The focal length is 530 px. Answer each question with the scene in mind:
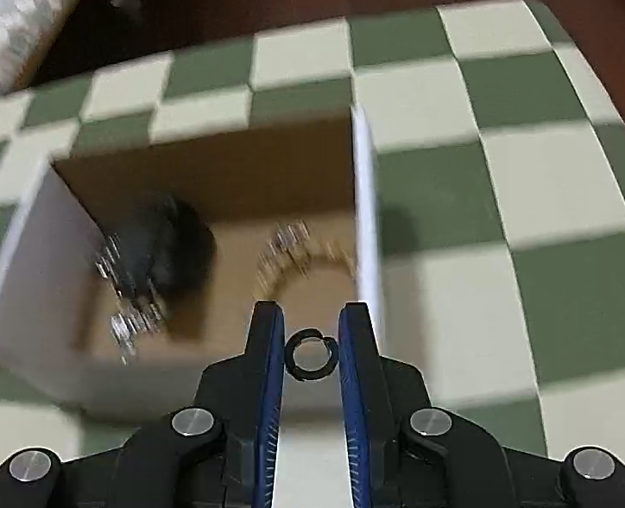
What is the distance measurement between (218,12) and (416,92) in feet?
3.63

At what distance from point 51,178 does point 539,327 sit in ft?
0.86

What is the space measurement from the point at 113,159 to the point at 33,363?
0.378 feet

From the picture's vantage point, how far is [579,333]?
0.23m

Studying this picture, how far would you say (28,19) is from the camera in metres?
0.59

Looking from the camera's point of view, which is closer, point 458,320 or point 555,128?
point 458,320

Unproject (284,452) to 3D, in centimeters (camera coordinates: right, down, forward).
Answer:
(-1.2, 8.9, 22.7)

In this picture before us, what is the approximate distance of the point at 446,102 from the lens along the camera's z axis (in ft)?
1.06

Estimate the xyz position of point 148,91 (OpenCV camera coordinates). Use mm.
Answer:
(-129, -126, 392)

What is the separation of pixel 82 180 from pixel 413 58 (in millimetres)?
235

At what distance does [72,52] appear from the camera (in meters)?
1.31

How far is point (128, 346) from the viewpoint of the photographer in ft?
0.88

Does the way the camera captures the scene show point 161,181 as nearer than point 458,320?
No

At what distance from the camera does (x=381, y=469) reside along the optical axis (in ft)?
0.23

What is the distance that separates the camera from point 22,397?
0.26m

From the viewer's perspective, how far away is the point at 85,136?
1.242 feet

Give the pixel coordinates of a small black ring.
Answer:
(312, 353)

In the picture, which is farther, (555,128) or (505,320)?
(555,128)
